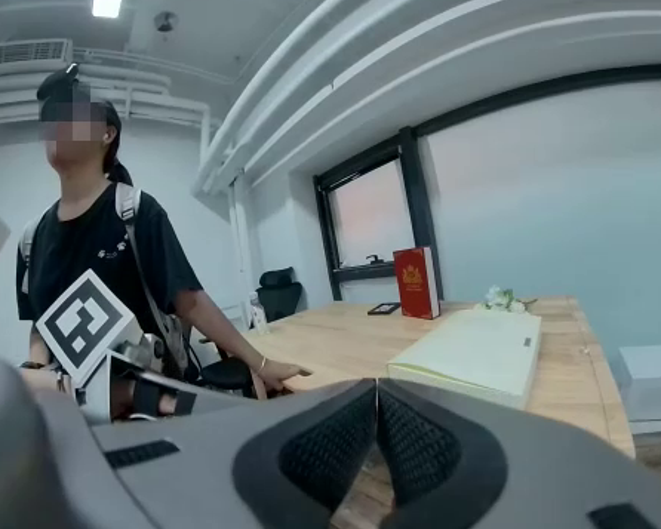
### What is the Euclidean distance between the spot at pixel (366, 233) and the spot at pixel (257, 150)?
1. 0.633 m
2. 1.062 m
2.

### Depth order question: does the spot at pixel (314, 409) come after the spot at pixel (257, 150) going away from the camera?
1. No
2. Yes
1.

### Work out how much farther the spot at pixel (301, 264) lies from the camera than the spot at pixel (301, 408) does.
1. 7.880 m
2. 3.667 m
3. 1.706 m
3.

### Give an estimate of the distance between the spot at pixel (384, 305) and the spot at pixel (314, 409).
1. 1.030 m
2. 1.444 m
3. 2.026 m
1.

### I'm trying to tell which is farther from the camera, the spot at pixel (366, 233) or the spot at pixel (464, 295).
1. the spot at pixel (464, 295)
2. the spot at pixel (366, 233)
2.

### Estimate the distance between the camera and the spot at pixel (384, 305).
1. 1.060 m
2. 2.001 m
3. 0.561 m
1.

